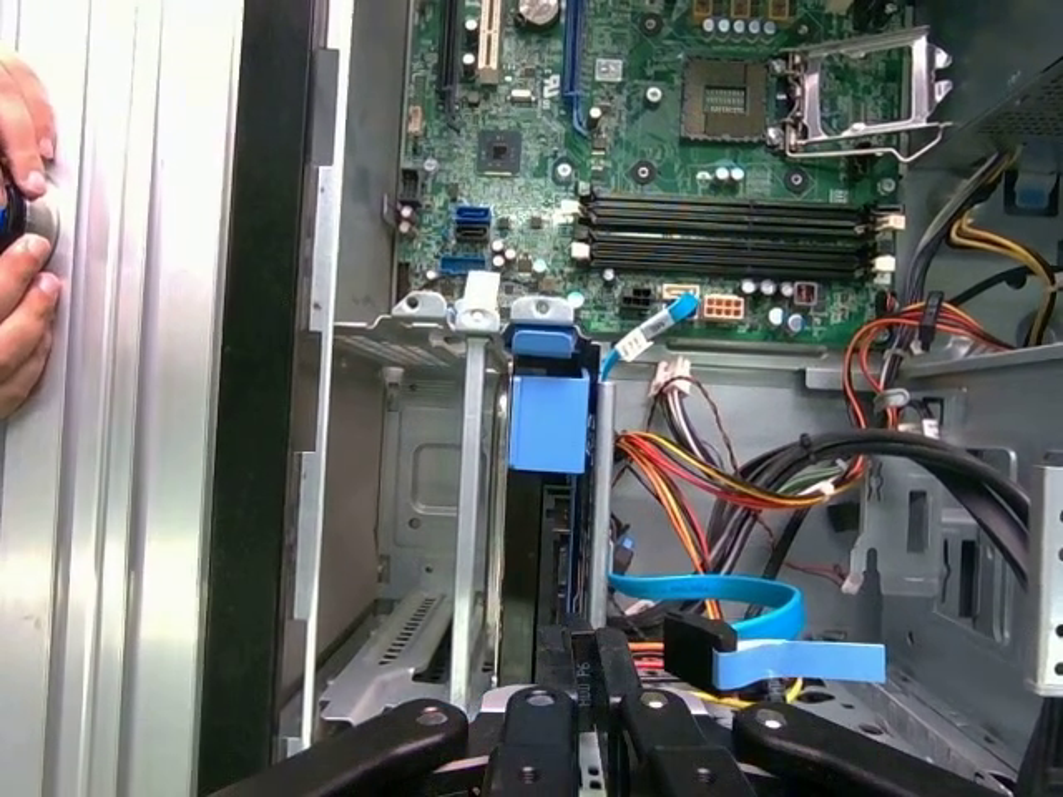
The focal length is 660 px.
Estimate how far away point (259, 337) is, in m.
0.169
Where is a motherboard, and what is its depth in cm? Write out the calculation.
Position in the image: (595, 153)
Edges: (402, 161), (896, 174)
Size in the image = √((896 − 402)² + (174 − 161)²) = 494 px
True size ≈ 24.3 cm
Distance = focal length × true size / size in the image = 660 × 24.3 / 494 = 32.5 cm
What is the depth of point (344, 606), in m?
0.265
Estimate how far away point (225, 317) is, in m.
0.169
